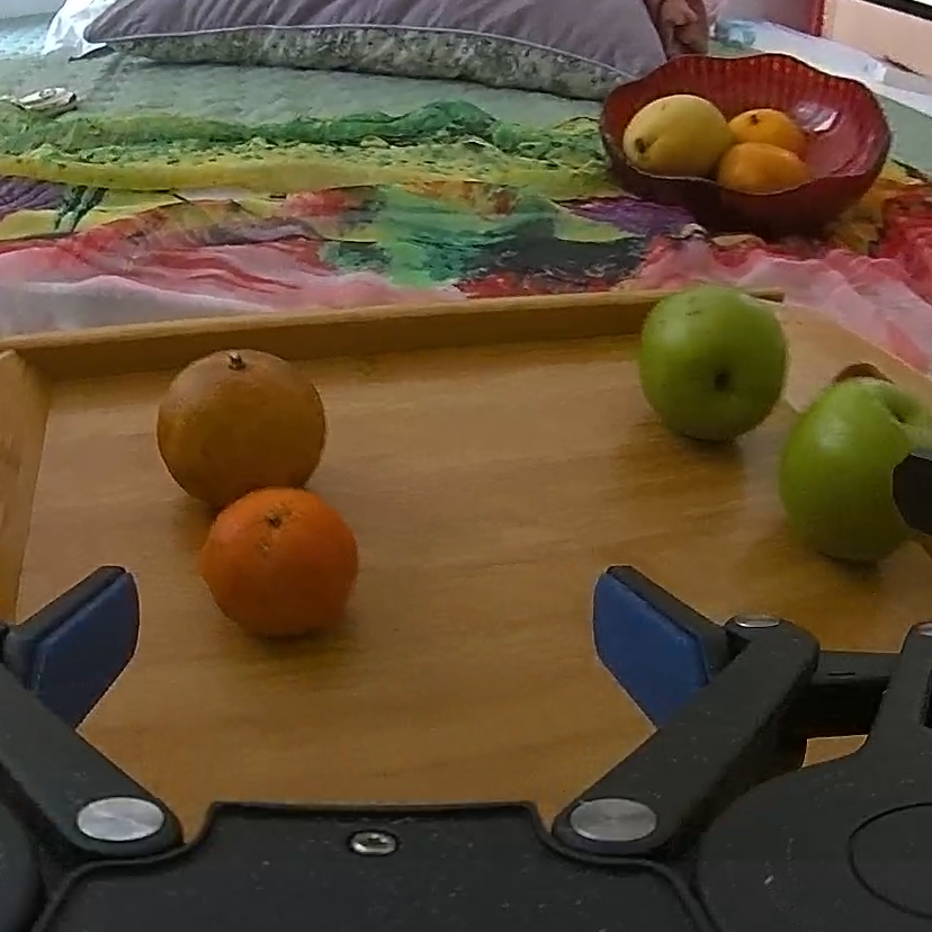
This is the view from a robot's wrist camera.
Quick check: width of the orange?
Probably around 4.1 cm.
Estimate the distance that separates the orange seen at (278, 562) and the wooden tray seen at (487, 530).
Around 7.8 cm, point to point.
